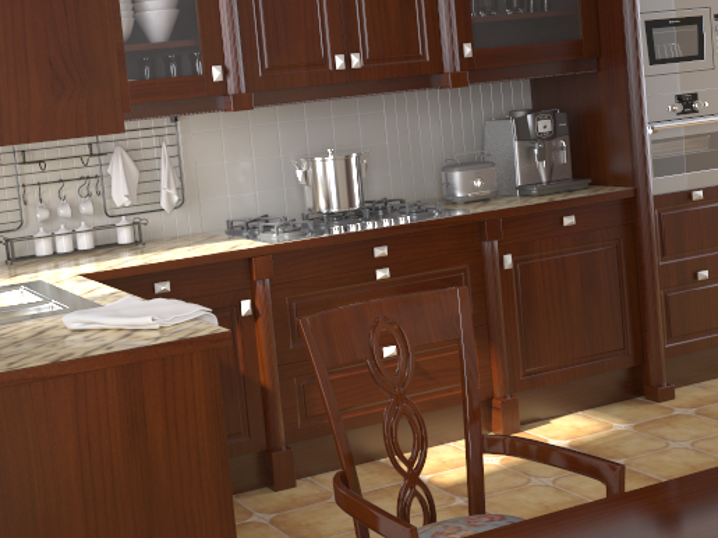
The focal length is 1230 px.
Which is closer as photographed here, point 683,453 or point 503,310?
point 683,453

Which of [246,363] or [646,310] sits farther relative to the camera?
[646,310]

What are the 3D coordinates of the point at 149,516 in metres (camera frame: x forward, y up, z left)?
(2.59, -0.52, 0.44)

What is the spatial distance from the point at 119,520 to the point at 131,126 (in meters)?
2.11

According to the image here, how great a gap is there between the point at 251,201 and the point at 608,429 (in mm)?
1526

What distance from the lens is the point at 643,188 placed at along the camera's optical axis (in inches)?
184

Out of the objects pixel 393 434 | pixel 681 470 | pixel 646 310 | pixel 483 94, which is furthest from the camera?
pixel 483 94

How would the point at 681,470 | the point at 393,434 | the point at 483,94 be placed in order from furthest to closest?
1. the point at 483,94
2. the point at 681,470
3. the point at 393,434

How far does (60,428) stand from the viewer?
8.13 ft

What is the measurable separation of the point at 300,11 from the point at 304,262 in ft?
2.80

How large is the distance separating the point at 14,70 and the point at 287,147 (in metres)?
2.33

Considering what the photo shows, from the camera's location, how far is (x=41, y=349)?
260cm

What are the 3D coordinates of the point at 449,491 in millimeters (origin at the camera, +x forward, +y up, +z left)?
(3972, -698, -281)

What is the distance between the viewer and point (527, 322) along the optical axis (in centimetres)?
456

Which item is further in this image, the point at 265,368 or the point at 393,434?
the point at 265,368

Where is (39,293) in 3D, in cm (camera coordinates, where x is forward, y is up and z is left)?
(335, -7, 88)

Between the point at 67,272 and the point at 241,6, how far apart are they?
3.48 feet

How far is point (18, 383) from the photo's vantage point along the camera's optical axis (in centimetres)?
242

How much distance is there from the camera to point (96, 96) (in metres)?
2.47

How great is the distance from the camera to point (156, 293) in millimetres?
3855

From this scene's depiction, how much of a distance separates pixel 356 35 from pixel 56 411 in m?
2.18

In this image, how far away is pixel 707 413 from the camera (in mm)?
4595

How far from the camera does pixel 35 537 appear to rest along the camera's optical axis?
8.12 feet
